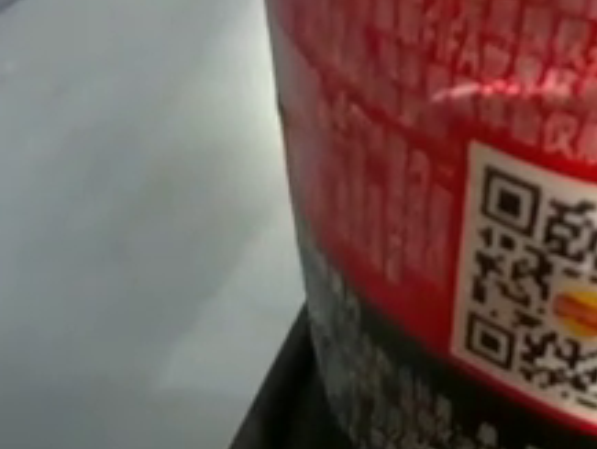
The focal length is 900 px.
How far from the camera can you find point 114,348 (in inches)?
9.97

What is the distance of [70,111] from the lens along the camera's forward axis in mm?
349

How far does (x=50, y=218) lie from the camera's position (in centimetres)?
29.8

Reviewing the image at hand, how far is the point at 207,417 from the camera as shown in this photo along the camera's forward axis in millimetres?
232

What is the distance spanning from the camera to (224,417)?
0.232 m

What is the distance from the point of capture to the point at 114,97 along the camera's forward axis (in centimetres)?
35.5

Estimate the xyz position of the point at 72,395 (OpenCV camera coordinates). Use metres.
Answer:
(-0.056, 0.044, 0.241)

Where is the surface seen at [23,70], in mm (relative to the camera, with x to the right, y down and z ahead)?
(-101, -56, 373)

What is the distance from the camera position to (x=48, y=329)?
0.260 m

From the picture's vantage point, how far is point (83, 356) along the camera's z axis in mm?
251

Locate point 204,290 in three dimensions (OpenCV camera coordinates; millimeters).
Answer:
(-26, 20, 270)

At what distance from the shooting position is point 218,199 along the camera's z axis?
0.995ft
